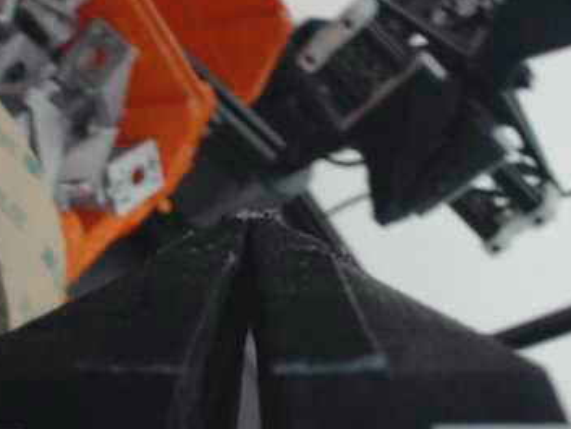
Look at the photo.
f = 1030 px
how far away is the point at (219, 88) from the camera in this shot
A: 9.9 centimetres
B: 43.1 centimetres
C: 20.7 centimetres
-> B
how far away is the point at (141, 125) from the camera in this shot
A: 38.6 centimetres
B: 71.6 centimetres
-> A
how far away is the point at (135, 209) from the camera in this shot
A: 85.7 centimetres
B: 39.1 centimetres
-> B
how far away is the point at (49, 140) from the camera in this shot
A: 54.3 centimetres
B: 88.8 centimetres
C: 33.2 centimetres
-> C
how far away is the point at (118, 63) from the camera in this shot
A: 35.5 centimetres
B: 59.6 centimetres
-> A
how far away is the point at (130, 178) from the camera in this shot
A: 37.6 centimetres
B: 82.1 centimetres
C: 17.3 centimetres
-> A
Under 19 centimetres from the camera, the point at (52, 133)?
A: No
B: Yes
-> A
